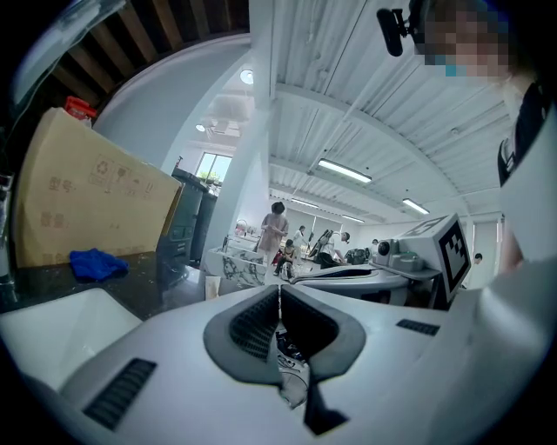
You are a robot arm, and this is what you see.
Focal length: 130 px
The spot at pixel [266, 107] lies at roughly 143 centimetres from the camera.
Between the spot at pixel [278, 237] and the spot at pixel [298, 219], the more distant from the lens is the spot at pixel [298, 219].
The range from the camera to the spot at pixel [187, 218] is 101 centimetres.
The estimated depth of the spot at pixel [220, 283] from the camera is 38 centimetres.
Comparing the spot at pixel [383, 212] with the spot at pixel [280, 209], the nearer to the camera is the spot at pixel [280, 209].
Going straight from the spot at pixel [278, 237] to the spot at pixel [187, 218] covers 148 centimetres.
